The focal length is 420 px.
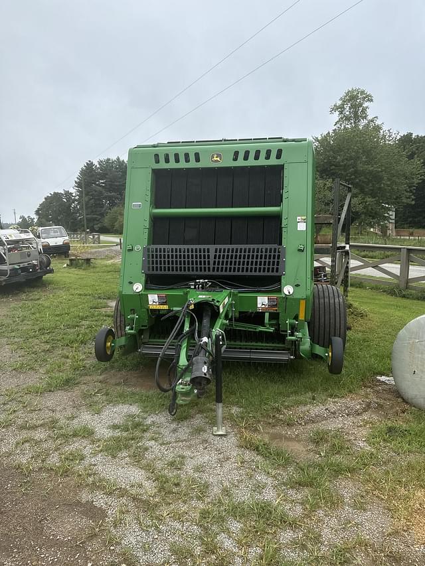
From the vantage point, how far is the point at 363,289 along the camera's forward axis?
1159 centimetres

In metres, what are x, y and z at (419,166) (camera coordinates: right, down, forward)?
(19.84, -11.15, 39.91)

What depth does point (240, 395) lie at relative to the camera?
4086 mm

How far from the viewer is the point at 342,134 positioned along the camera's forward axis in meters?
34.6

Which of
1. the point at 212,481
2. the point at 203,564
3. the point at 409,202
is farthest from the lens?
the point at 409,202

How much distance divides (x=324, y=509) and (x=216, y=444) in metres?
0.99

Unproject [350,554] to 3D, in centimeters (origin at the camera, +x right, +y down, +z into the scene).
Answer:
(72, 142, 217)

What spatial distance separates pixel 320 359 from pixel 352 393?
94 centimetres

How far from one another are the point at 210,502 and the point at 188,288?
87.7 inches

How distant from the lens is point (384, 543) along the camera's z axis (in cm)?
224

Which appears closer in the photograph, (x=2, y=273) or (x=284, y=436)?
(x=284, y=436)

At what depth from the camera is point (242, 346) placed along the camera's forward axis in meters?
4.49

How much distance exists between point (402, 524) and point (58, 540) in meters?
1.93

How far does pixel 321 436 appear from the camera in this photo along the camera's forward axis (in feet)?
10.9

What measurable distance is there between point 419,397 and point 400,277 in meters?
7.67

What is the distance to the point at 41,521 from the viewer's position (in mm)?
2438

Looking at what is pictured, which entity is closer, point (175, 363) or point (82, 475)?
point (82, 475)

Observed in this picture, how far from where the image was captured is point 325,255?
948 cm

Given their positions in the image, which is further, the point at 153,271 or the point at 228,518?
the point at 153,271

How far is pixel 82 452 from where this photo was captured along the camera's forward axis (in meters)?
3.17

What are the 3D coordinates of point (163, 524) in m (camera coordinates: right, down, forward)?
(-0.28, 1.39, 2.39)

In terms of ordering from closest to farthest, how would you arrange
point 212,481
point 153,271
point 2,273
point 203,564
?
point 203,564
point 212,481
point 153,271
point 2,273

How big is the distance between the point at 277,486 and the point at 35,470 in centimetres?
170
